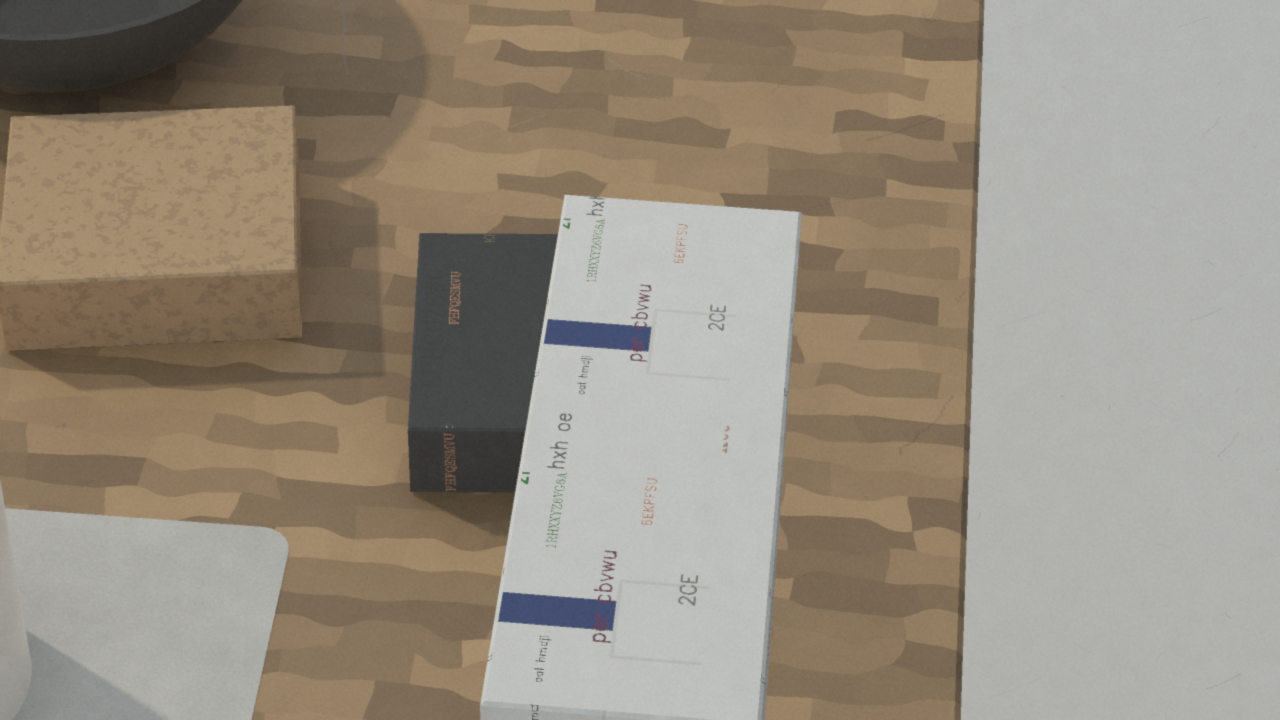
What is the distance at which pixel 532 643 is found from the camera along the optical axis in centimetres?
64.9

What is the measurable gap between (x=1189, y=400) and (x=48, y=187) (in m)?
1.283

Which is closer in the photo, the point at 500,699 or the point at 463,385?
the point at 500,699

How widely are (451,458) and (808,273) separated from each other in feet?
0.500

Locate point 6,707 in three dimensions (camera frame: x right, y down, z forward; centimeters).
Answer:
(-17.6, 9.7, 87.5)

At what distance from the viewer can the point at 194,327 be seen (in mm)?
990

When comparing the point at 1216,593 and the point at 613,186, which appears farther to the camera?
the point at 1216,593

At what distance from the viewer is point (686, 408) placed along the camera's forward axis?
70.1 cm

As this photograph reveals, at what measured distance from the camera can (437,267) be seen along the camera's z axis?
98.3 centimetres

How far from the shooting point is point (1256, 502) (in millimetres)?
2083

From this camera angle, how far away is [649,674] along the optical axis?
64.3 centimetres

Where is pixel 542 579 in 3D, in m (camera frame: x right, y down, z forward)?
(-0.021, 0.046, 0.662)

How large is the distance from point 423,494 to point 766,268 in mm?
242

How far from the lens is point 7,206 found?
0.997 metres

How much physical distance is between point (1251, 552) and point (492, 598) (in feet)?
3.989

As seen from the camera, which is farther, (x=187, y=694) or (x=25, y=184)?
(x=25, y=184)

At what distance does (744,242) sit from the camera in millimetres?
742

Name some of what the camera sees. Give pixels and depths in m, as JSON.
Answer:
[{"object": "box", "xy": [151, 228], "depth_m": 0.991}]
